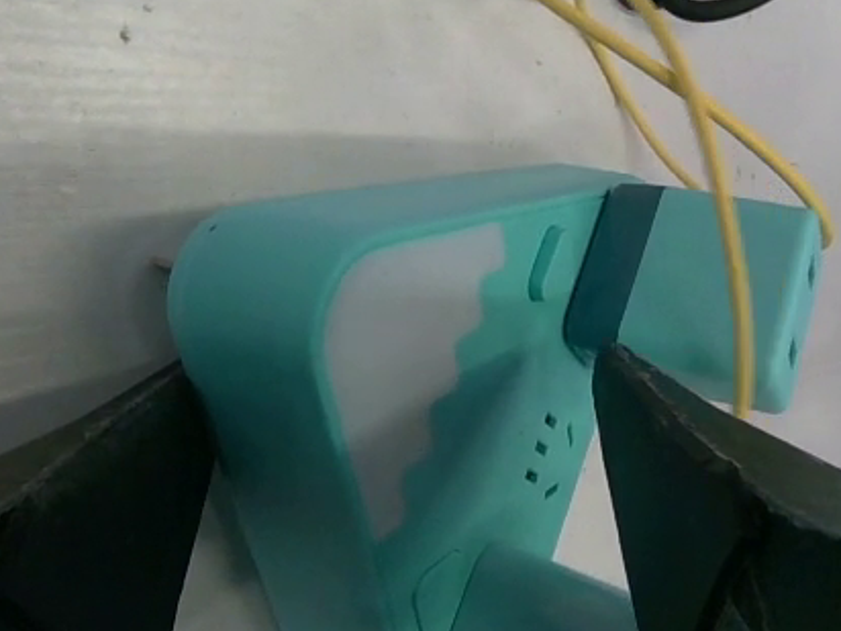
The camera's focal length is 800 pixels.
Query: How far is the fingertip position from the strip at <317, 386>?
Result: 0.045 metres
